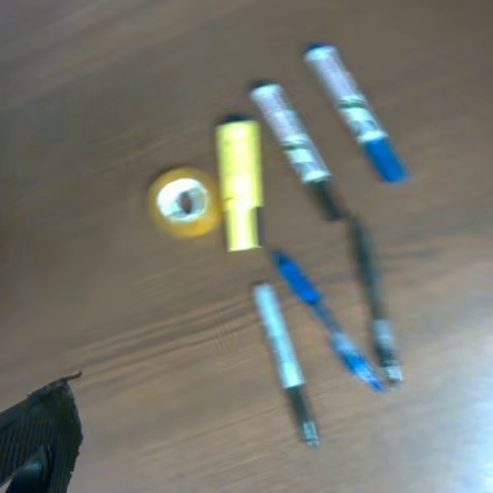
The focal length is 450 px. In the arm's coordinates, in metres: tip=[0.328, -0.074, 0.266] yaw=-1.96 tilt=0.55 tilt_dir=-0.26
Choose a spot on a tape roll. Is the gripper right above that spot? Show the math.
Tape roll: pixel (184, 199)
Where the gripper would land: (323, 328)
Error right in the image: about -0.121 m
Error up in the image: about 0.109 m
Image right, in the arm's axes = (cos(yaw), sin(yaw)) = (cos(-1.96), sin(-1.96)) = (-0.379, -0.925)
Image up, in the arm's axes = (-sin(yaw), cos(yaw)) = (0.925, -0.379)
Move = error right * image right + error up * image up = -0.121 * (-0.379, -0.925) + 0.109 * (0.925, -0.379) = (0.147, 0.071) m
Goal = tip + move = (0.328, -0.074) + (0.147, 0.071) = (0.475, -0.003) m
Length of the move = sqrt(0.147^2 + 0.071^2) = 0.163 m
Lined up (within 0.02 m)? 0.163 >= 0.02, so no
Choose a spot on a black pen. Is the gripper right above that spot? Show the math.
Black pen: pixel (291, 374)
Where the gripper would land: (323, 328)
Error right in the image: about -0.026 m
Error up in the image: about -0.037 m
Image right, in the arm's axes = (cos(yaw), sin(yaw)) = (cos(-1.96), sin(-1.96)) = (-0.379, -0.925)
Image up, in the arm's axes = (-sin(yaw), cos(yaw)) = (0.925, -0.379)
Move = error right * image right + error up * image up = -0.026 * (-0.379, -0.925) + (-0.037) * (0.925, -0.379) = (-0.024, 0.038) m
Goal = tip + move = (0.328, -0.074) + (-0.024, 0.038) = (0.304, -0.036) m
Length of the move = sqrt((-0.024)^2 + 0.038^2) = 0.045 m
Lined up (within 0.02 m)? 0.045 >= 0.02, so no
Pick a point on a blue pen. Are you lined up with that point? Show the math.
Blue pen: pixel (299, 282)
Where the gripper would land: (323, 328)
Error right in the image: about -0.020 m
Error up in the image: about 0.037 m
Image right, in the arm's axes = (cos(yaw), sin(yaw)) = (cos(-1.96), sin(-1.96)) = (-0.379, -0.925)
Image up, in the arm's axes = (-sin(yaw), cos(yaw)) = (0.925, -0.379)
Move = error right * image right + error up * image up = -0.020 * (-0.379, -0.925) + 0.037 * (0.925, -0.379) = (0.042, 0.004) m
Goal = tip + move = (0.328, -0.074) + (0.042, 0.004) = (0.370, -0.070) m
Length of the move = sqrt(0.042^2 + 0.004^2) = 0.042 m
Lined up (within 0.02 m)? 0.042 >= 0.02, so no
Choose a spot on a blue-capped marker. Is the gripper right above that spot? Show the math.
Blue-capped marker: pixel (323, 60)
Where the gripper would land: (323, 328)
Error right in the image: about 0.000 m
Error up in the image: about 0.228 m
Image right, in the arm's axes = (cos(yaw), sin(yaw)) = (cos(-1.96), sin(-1.96)) = (-0.379, -0.925)
Image up, in the arm's axes = (-sin(yaw), cos(yaw)) = (0.925, -0.379)
Move = error right * image right + error up * image up = 0.000 * (-0.379, -0.925) + 0.228 * (0.925, -0.379) = (0.211, -0.086) m
Goal = tip + move = (0.328, -0.074) + (0.211, -0.086) = (0.539, -0.160) m
Length of the move = sqrt(0.211^2 + (-0.086)^2) = 0.228 m
Lined up (within 0.02 m)? 0.228 >= 0.02, so no
